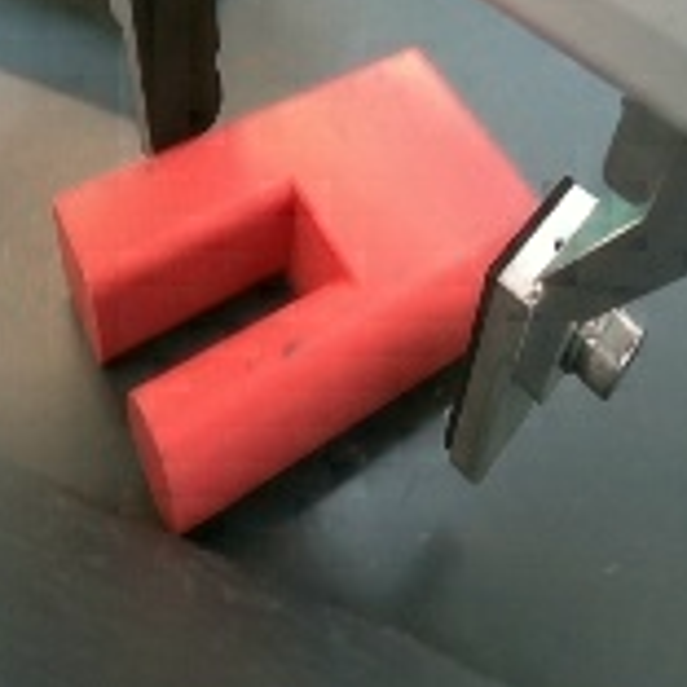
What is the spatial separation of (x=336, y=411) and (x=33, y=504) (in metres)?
0.060

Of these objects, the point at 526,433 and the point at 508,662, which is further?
the point at 526,433

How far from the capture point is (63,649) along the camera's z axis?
0.289 feet

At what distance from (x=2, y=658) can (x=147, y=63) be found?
97 mm

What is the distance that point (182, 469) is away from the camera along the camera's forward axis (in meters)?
0.122

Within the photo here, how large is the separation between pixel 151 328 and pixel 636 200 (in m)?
0.096

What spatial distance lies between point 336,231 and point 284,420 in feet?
0.114

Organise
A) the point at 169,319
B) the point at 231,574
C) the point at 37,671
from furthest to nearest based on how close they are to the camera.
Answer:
1. the point at 169,319
2. the point at 231,574
3. the point at 37,671

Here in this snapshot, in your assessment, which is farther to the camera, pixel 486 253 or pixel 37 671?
pixel 486 253

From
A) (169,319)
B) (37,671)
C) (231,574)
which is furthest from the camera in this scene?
(169,319)

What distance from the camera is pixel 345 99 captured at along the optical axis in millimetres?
175

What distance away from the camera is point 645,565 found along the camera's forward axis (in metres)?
0.155

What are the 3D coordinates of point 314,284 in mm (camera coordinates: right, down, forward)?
(-7, -10, 158)

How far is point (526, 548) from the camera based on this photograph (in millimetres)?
152

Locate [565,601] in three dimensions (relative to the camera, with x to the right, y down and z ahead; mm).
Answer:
(47, 41, 148)

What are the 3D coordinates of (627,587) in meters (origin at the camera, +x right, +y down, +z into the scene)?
(0.061, 0.040, 0.152)

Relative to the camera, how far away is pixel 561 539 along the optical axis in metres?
0.155

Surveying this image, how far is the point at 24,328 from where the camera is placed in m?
0.157

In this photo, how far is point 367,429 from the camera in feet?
0.524

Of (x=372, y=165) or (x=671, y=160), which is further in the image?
(x=372, y=165)

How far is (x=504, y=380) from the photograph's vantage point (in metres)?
0.124

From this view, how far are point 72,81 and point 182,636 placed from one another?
5.71 inches
